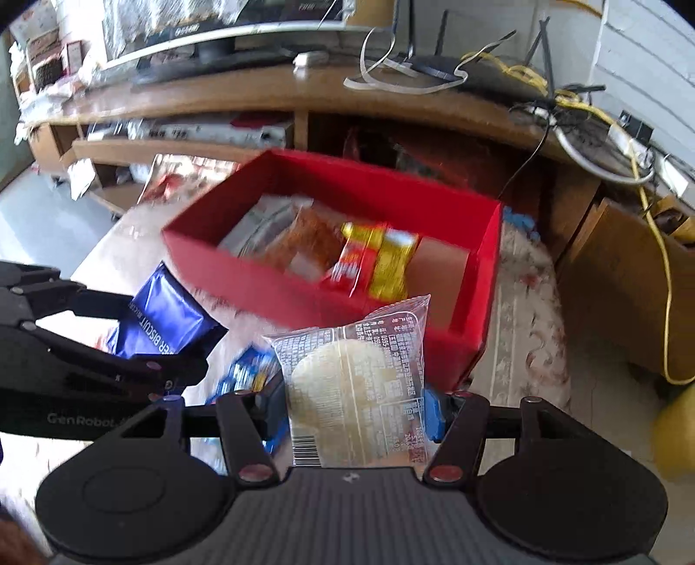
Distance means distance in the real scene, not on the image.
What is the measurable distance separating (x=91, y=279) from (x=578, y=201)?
0.68 meters

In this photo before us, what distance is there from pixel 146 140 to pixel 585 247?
729 mm

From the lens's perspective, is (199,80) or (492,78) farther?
(199,80)

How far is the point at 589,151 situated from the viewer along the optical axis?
0.982 ft

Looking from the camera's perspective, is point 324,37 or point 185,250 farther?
point 324,37

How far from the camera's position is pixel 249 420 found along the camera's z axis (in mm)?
78

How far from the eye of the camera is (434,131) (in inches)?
16.92

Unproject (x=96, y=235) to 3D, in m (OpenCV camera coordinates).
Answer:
(-0.806, -0.211, 0.779)

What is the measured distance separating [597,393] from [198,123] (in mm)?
916

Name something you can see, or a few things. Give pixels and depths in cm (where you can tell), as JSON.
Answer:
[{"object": "wooden TV stand", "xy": [304, 96], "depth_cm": 33.0}, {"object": "blue pack", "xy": [165, 322], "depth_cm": 16.6}, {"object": "clear-wrapped pale round cake", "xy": [352, 378]}, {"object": "floral cloth", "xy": [521, 304], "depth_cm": 30.4}]

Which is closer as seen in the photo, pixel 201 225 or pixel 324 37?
pixel 201 225

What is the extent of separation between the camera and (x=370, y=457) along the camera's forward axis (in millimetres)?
117

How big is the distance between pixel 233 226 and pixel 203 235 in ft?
0.16

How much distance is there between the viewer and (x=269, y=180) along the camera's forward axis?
1.241 feet

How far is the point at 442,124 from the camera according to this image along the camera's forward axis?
0.32 metres

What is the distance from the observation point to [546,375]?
0.25 m

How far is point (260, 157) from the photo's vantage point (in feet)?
1.15

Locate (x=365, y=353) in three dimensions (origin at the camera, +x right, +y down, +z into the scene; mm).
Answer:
(6, 20, 128)
